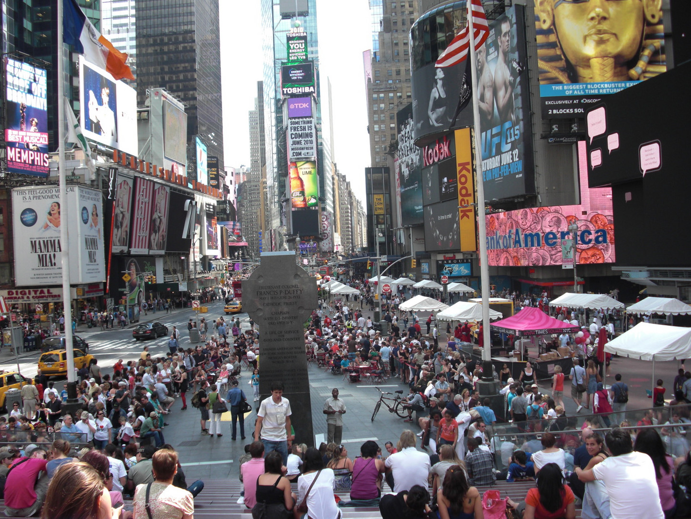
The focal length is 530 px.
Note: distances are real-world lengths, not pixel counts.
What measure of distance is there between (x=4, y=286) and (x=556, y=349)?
143ft

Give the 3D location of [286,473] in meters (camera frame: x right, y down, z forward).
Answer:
(-0.80, 2.92, 7.27)

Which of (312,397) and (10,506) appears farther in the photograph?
(312,397)

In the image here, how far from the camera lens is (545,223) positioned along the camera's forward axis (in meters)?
43.0

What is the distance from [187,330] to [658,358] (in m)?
34.0

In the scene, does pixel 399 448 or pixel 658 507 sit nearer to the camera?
pixel 658 507

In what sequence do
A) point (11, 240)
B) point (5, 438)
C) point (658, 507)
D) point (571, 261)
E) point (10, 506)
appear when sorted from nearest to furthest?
point (658, 507)
point (10, 506)
point (5, 438)
point (571, 261)
point (11, 240)

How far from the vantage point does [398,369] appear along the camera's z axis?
21.0 meters

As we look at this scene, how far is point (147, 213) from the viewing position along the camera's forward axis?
190 ft

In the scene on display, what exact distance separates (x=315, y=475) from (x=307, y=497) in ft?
0.73

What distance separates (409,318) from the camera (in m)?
40.2

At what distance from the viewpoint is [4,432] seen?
9844 millimetres

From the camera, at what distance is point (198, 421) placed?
51.1 ft

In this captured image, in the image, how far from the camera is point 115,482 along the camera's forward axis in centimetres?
792

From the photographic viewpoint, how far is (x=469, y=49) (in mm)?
12844

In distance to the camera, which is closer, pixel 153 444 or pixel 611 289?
pixel 153 444

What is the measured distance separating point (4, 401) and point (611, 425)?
18780 mm

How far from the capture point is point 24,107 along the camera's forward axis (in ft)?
151

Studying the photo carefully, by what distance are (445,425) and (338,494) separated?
3005 mm

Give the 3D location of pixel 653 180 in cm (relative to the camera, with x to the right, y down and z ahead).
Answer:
(1268, -323, 2184)

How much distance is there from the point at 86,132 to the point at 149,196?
31.3 ft

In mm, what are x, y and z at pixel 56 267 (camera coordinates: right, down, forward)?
(-23656, 649, 43531)

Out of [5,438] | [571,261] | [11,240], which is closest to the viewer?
[5,438]
